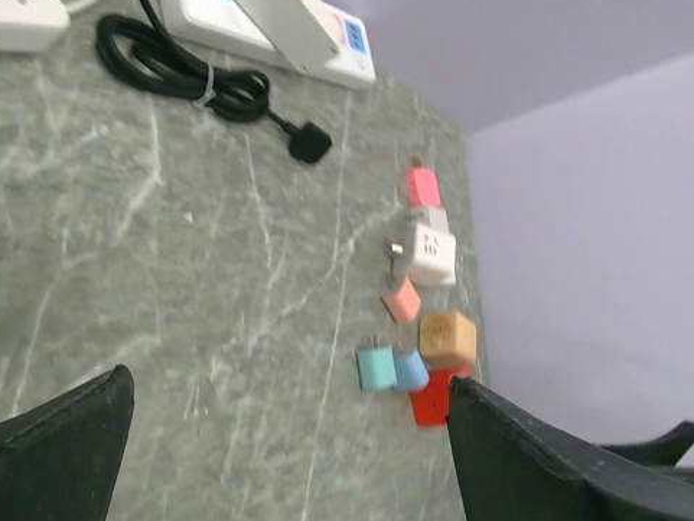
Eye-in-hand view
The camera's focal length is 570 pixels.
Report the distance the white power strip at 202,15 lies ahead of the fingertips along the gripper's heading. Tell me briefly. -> 0.410 m.
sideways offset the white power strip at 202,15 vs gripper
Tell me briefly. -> Estimate: 0.090 m left.
